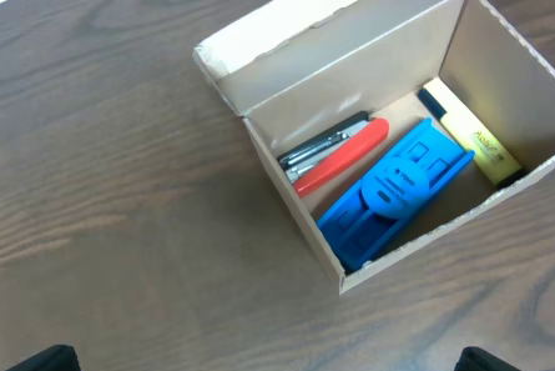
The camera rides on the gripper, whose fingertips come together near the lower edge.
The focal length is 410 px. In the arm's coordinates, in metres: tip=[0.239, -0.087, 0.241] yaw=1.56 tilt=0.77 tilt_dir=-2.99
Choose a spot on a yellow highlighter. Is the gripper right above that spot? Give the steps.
Yellow highlighter: at (499, 166)
Spot straight below the gripper: (307, 357)
Offset right in the image ≈ 0.167 m
Offset up in the image ≈ 0.156 m
Image right, in the arm's axes = (cos(yaw), sin(yaw)) = (cos(1.56), sin(1.56)) = (0.011, 1.000)
Image up, in the arm's axes = (-sin(yaw), cos(yaw)) = (-1.000, 0.011)
Move = offset right × image right + offset up × image up = 0.167 × (0.011, 1.000) + 0.156 × (-1.000, 0.011) = (-0.154, 0.169) m
Goal = tip + move = (0.239, -0.087) + (-0.154, 0.169) = (0.085, 0.082) m
Distance to move = √((-0.154)² + 0.169²) = 0.229 m
Lined up (within 0.02 m)? 0.229 ≥ 0.02, so no
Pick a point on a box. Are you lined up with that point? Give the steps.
Box: at (324, 76)
Spot straight below the gripper: (307, 357)
Offset right in the image ≈ 0.022 m
Offset up in the image ≈ 0.203 m
Image right, in the arm's axes = (cos(yaw), sin(yaw)) = (cos(1.56), sin(1.56)) = (0.011, 1.000)
Image up, in the arm's axes = (-sin(yaw), cos(yaw)) = (-1.000, 0.011)
Move = offset right × image right + offset up × image up = 0.022 × (0.011, 1.000) + 0.203 × (-1.000, 0.011) = (-0.203, 0.024) m
Goal = tip + move = (0.239, -0.087) + (-0.203, 0.024) = (0.036, -0.063) m
Distance to move = √((-0.203)² + 0.024²) = 0.204 m
Lined up (within 0.02 m)? 0.204 ≥ 0.02, so no
